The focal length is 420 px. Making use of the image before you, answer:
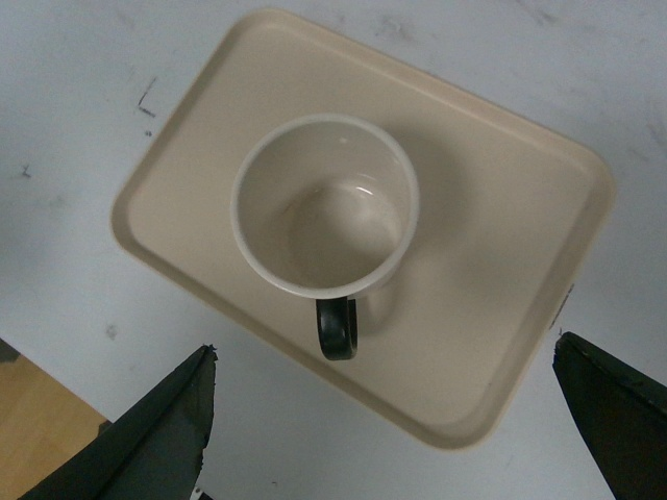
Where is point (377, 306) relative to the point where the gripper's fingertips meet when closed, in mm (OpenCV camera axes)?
(22, 12, 180)

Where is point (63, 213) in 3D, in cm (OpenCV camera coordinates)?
(-21.8, -3.4, 33.1)

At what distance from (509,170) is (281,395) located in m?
0.220

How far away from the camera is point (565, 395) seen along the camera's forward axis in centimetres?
9.7

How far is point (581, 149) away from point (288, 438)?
274mm

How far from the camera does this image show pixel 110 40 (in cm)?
36.4

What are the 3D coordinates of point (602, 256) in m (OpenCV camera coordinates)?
(0.177, 0.001, 0.271)

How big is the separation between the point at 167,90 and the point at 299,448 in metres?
0.298

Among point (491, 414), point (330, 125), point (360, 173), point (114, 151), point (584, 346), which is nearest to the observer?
point (584, 346)

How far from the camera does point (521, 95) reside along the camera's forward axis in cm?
30.2

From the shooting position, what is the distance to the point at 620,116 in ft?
0.947

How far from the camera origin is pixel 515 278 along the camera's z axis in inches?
10.79

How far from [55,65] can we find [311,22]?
23.3 centimetres

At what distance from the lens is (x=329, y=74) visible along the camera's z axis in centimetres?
32.7

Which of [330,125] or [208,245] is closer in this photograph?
[330,125]

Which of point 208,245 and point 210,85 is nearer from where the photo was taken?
point 208,245

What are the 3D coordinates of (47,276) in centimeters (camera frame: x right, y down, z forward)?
(-22.4, 1.7, 32.1)

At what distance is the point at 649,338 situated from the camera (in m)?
0.257

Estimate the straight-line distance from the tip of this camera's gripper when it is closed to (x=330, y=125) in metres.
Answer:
0.156

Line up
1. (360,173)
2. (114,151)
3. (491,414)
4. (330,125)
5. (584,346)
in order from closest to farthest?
(584,346)
(330,125)
(491,414)
(360,173)
(114,151)

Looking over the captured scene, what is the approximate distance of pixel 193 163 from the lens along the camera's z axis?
0.327 m

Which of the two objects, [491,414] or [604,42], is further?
[604,42]

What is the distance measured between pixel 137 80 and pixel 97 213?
0.119 m

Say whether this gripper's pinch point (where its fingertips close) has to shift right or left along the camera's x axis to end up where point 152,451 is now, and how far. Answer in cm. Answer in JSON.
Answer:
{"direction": "left", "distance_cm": 3.9}

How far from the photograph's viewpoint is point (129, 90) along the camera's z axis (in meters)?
0.349

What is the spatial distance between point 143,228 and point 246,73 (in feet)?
0.494

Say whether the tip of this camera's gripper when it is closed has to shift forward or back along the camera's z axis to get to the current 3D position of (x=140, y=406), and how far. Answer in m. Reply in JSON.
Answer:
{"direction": "back", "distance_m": 0.023}
